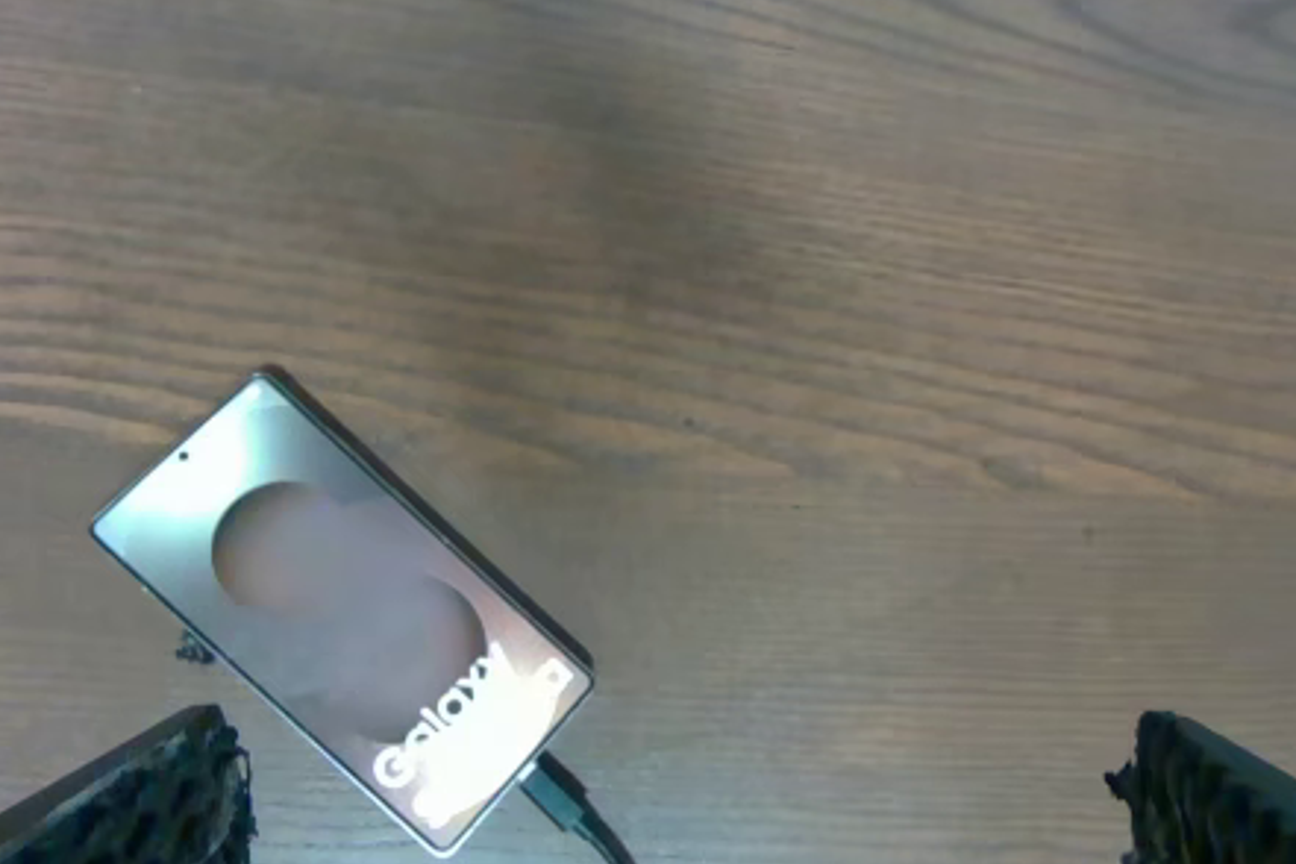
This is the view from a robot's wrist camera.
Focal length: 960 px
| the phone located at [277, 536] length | 16.4cm |
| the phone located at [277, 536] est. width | 8.2cm |
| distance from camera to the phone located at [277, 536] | 32.9cm |
